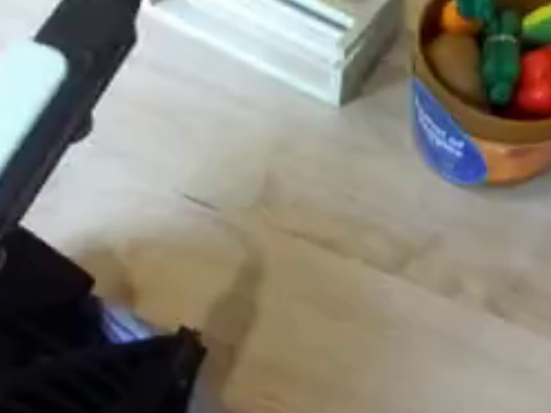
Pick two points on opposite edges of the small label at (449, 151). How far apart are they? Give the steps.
True size ≈ 7.0 cm
Edges: (414, 107), (475, 183)
Size in pixels = √((475 − 414)² + (183 − 107)²) = 97 px
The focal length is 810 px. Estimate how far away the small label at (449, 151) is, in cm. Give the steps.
Distance = focal length × true size / size in pixels = 810 × 7.0 / 97 = 58.5 cm
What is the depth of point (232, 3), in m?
0.64
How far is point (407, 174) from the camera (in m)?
0.61
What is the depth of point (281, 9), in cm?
61.9
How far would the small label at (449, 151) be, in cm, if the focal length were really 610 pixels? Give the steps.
Distance = focal length × true size / size in pixels = 610 × 7.0 / 97 = 44.0 cm
